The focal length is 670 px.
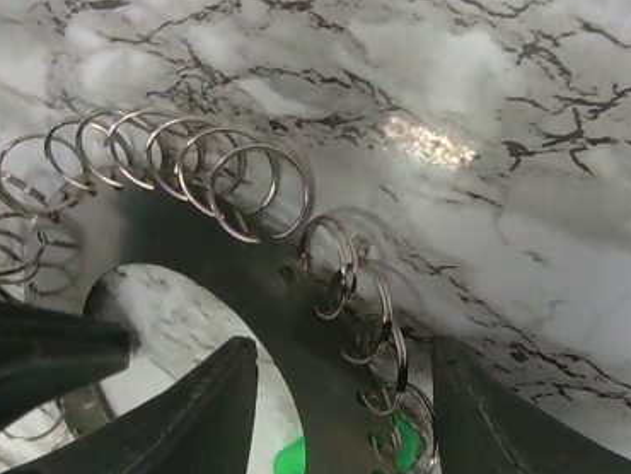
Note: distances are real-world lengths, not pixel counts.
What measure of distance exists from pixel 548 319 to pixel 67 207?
139 mm

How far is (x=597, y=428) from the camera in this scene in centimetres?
13.6

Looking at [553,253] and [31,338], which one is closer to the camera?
[553,253]

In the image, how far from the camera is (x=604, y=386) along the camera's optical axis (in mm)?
132

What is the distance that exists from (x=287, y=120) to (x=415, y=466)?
0.088m

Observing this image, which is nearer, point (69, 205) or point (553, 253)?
point (553, 253)

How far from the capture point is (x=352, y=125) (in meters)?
0.143

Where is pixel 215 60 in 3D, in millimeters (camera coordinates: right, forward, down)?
(-22, 156, -40)

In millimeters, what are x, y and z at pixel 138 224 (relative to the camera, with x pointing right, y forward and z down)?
(-48, 186, -3)

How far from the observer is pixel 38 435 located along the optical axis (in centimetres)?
26.0

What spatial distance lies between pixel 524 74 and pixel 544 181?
20mm

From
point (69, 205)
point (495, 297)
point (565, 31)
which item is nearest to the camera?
point (565, 31)

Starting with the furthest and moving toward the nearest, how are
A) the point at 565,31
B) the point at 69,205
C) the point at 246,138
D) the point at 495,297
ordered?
the point at 69,205
the point at 246,138
the point at 495,297
the point at 565,31

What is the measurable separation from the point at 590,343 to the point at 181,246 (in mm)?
105

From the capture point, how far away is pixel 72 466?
0.079 m

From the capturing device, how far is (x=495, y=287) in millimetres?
137

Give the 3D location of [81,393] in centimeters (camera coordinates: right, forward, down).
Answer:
(-7.8, 22.7, 5.2)

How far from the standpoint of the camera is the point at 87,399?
0.228 m

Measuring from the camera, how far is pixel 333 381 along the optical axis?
16.3 centimetres

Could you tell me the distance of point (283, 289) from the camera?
0.534 ft

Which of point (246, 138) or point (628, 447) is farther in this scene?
point (246, 138)
